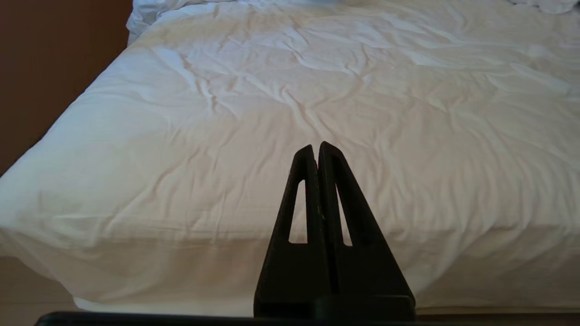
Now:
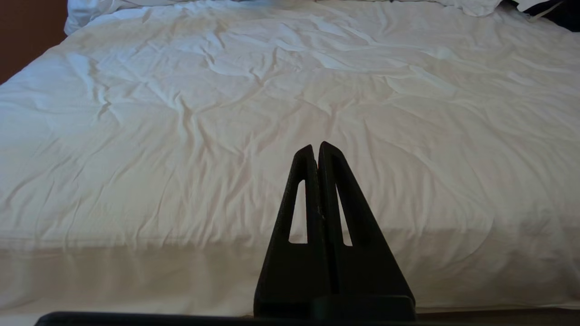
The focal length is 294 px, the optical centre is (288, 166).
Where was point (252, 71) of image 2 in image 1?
[347, 67]
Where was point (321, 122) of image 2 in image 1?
[441, 119]
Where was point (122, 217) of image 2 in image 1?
[272, 209]
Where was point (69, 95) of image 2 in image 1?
[172, 88]
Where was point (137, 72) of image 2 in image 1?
[231, 66]
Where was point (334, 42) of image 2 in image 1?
[417, 39]
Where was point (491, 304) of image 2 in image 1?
out of view
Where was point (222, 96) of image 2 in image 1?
[329, 91]
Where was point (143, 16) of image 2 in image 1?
[213, 11]
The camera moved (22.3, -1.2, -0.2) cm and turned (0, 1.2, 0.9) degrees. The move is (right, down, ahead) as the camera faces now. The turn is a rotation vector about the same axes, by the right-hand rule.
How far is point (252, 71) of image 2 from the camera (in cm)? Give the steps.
Same point in image 1: (347, 67)
Lens distortion: small
Corrected for the turn = (347, 67) rotated by (0, -1.2, -0.9) degrees = (339, 67)
Disparity in x = 339 − 252 = 87 px
Pixels from centre = 339 − 288 = 51 px
Depth = (focal length × move right − pixels from centre × move ahead) ÷ disparity = (294 × 22.3 − 51 × (-0.2)) ÷ 87 = (6556.2 − (-10.2)) ÷ 87 = 6566.4 ÷ 87 = 75.5 cm
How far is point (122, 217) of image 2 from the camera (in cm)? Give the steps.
Same point in image 1: (272, 209)
Lens distortion: small
Corrected for the turn = (272, 209) rotated by (0, -1.2, -0.9) degrees = (266, 209)
Disparity in x = 266 − 122 = 144 px
Pixels from centre = 266 − 288 = -22 px
Depth = (focal length × move right − pixels from centre × move ahead) ÷ disparity = (294 × 22.3 − (-22) × (-0.2)) ÷ 144 = (6556.2 − 4.4) ÷ 144 = 6551.8 ÷ 144 = 45.5 cm
